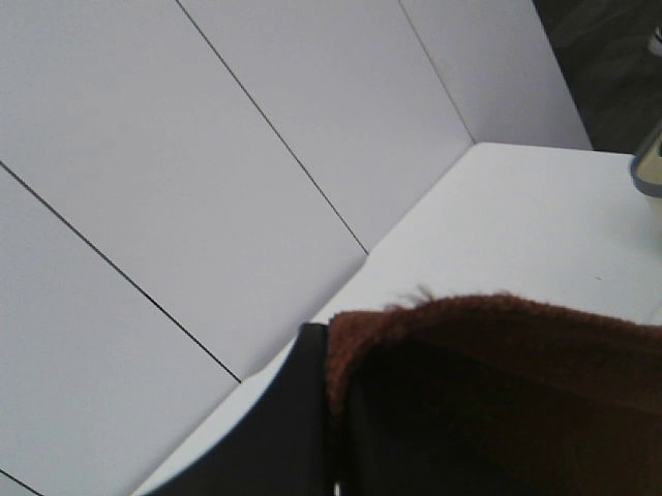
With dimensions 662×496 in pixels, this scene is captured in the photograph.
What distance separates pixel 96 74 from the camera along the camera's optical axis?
0.791 metres

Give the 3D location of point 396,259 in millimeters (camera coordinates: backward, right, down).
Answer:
(-1116, 148, 76)

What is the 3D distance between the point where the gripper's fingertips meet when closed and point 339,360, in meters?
0.025

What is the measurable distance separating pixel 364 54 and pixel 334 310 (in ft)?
1.777

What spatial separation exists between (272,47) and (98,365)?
0.642 metres

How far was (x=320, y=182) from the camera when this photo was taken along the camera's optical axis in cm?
105.7

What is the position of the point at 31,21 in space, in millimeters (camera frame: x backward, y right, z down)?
(-736, -425, -292)

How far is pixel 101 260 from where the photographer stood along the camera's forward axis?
0.859 meters

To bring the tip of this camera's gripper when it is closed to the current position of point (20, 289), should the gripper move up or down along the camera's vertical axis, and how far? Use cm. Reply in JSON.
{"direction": "down", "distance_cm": 6.8}

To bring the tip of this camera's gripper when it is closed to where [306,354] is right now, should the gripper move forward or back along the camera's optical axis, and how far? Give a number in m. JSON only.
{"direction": "back", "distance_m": 0.022}

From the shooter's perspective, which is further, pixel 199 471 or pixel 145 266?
pixel 145 266

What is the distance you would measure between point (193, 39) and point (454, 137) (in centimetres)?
65.5

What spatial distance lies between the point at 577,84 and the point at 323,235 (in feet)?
7.986

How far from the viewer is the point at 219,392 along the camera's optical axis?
3.440 ft

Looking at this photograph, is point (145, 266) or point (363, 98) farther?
point (363, 98)

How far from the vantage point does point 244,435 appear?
0.073 metres

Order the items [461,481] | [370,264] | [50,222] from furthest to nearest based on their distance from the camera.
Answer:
[370,264] → [50,222] → [461,481]

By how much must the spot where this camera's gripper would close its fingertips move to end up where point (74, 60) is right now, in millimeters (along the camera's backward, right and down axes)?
(-652, -380, -279)

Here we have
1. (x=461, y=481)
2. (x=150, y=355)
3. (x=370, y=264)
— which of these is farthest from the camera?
(x=370, y=264)

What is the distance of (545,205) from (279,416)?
98.6 cm

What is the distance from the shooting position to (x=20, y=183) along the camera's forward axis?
77.4 cm

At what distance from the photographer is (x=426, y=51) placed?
1125 millimetres

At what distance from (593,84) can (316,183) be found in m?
2.392

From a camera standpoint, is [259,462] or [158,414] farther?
[158,414]

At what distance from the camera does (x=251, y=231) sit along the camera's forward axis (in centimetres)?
99.7

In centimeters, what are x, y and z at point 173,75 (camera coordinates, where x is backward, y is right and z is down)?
(-85.0, -25.8, -24.8)

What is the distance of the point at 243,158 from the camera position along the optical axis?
3.120 feet
